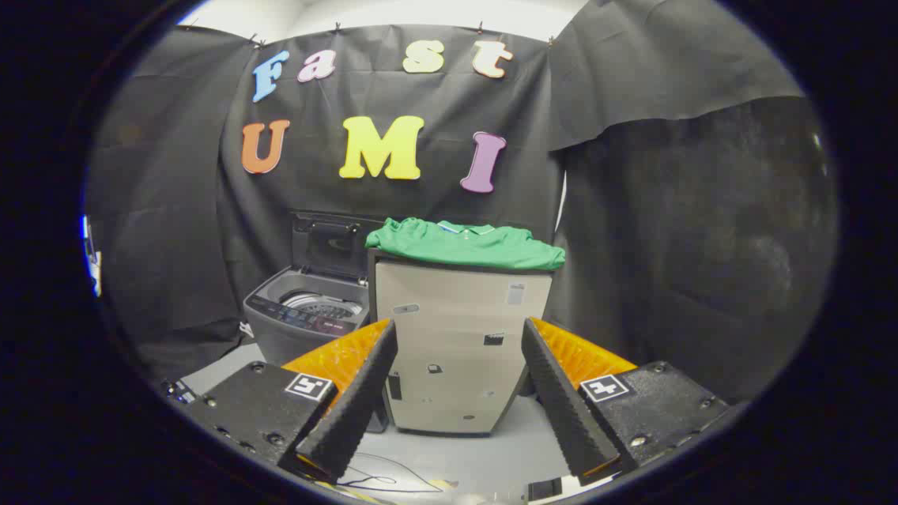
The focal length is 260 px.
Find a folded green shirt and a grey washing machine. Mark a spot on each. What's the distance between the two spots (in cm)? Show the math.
Folded green shirt: at (465, 244), depth ≈ 56.2 cm
Grey washing machine: at (307, 315), depth ≈ 53.3 cm
Gap across the image ≈ 47.5 cm
Depth gap = 56.2 - 53.3 = 2.9 cm
Straight-line distance = sqrt(gap across the image^2 + depth gap^2) = sqrt(47.5^2 + 2.9^2) = 47.6 cm
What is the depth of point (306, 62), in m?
0.86
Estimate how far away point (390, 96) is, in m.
0.97
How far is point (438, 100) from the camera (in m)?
1.00
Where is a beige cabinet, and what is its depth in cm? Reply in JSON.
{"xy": [458, 347], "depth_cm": 52.5}
